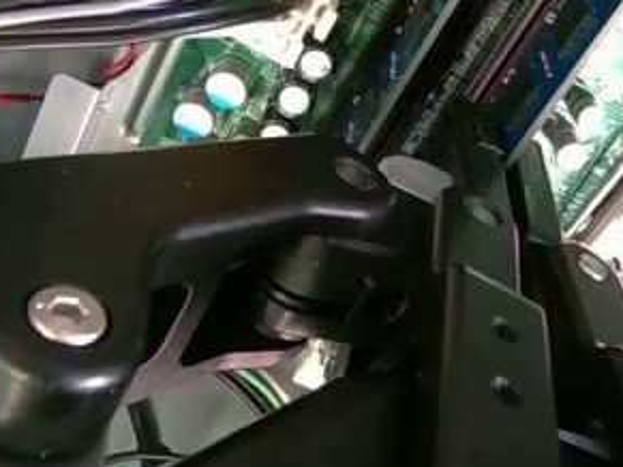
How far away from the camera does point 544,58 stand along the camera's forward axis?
0.152 meters

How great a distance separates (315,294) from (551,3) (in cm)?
7.9

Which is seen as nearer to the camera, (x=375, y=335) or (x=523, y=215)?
(x=375, y=335)

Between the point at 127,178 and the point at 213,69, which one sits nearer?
the point at 127,178

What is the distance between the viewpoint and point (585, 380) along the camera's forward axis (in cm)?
10.5

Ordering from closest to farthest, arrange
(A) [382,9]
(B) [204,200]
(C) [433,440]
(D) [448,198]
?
(C) [433,440]
(B) [204,200]
(D) [448,198]
(A) [382,9]

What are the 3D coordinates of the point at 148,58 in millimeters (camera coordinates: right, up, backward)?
(-33, 36, -182)

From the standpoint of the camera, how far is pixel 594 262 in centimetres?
13.2

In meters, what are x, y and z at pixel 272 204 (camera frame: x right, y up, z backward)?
(-0.004, 0.003, -0.103)

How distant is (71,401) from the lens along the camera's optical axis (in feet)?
0.237

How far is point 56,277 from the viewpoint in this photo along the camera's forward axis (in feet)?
0.261

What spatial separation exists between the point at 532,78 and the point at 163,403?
139mm

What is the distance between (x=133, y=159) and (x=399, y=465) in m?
0.045

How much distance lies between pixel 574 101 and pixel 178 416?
0.140 m

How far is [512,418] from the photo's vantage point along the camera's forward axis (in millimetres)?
82

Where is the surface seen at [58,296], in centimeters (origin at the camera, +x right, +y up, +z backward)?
(-2.2, -0.6, -7.8)

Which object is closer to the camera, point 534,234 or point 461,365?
point 461,365

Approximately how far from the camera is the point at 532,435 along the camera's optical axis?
0.264ft

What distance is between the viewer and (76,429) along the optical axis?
74 mm

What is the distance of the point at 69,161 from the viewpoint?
9.3cm

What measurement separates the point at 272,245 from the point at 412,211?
0.98 inches

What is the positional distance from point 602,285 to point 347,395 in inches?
2.17

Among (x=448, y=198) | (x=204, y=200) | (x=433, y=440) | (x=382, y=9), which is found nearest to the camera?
(x=433, y=440)
